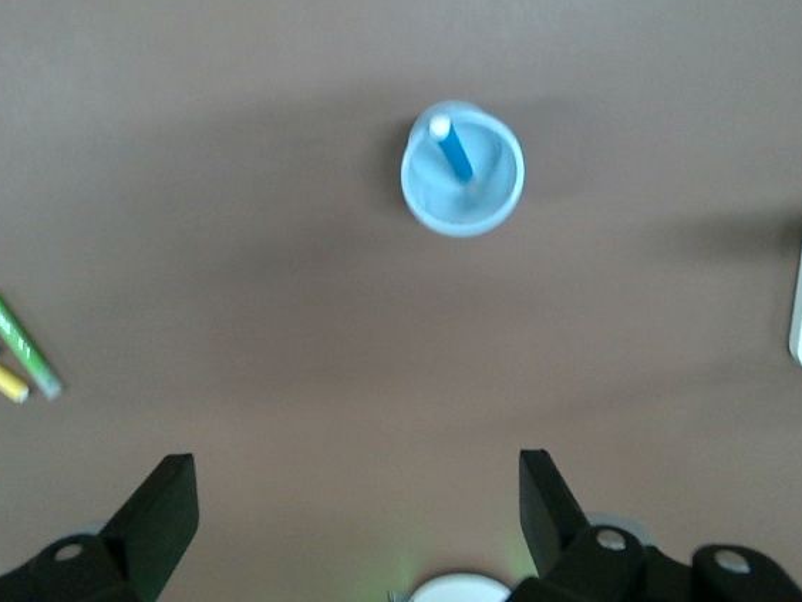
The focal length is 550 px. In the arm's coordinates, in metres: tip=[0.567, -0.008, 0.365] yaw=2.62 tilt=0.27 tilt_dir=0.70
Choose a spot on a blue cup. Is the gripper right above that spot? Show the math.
Blue cup: pixel (485, 192)
Spot straight below the gripper: (408, 212)
Gap right in the picture ≈ 0.062 m
Gap up in the picture ≈ 0.001 m
Picture right, in the arm's axes = (cos(yaw), sin(yaw)) = (cos(2.62), sin(2.62)) = (-0.867, 0.498)
Picture up, in the arm's axes = (-sin(yaw), cos(yaw)) = (-0.498, -0.867)
Move = gap right × picture right + gap up × picture up = 0.062 × (-0.867, 0.498) + 0.001 × (-0.498, -0.867) = (-0.054, 0.030) m
New position = tip + move = (0.567, -0.008) + (-0.054, 0.030) = (0.513, 0.022) m
Distance to move = √((-0.054)² + 0.030²) = 0.062 m
Lined up (within 0.02 m)? 0.062 ≥ 0.02, so no
